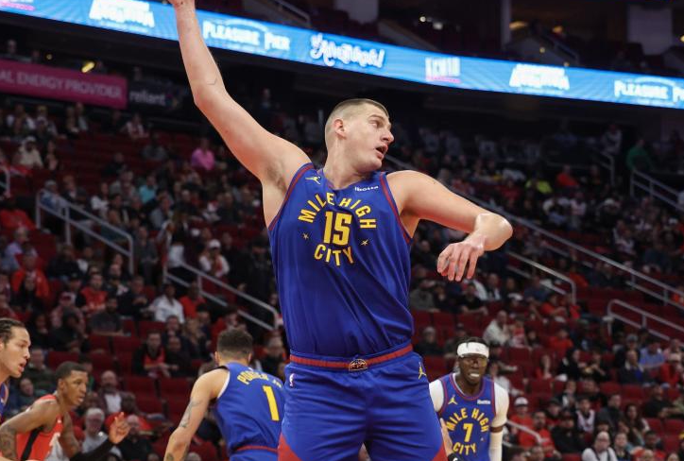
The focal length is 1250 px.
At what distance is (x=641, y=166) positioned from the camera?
3167cm

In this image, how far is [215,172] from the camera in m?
23.4

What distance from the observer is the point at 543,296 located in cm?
2270

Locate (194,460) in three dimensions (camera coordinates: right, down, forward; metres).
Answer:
(-1.53, 2.38, 12.93)

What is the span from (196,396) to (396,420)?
3253 millimetres

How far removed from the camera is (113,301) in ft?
53.4

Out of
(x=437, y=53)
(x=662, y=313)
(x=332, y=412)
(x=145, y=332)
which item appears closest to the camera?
(x=332, y=412)

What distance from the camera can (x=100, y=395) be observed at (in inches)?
561

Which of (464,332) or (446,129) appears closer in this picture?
(464,332)

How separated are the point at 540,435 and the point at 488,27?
63.0ft

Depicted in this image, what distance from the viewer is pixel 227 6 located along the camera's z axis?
2704cm

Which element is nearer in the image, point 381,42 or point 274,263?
point 274,263

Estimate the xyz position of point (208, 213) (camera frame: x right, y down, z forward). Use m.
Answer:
(-2.26, -0.30, 21.06)

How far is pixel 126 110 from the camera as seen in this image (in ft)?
84.5

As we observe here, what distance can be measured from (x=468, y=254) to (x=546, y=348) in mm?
16881

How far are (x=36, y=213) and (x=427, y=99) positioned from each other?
1590 centimetres

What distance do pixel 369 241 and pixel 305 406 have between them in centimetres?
66

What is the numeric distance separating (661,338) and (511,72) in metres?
9.39

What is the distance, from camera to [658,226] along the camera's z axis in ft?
93.2

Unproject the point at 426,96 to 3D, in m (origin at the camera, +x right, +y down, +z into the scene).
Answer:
(2.20, -3.48, 32.46)

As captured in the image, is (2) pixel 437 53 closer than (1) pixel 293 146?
No

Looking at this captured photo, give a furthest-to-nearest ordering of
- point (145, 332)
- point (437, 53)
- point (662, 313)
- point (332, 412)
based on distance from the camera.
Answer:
point (437, 53) → point (662, 313) → point (145, 332) → point (332, 412)

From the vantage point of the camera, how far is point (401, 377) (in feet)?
15.4
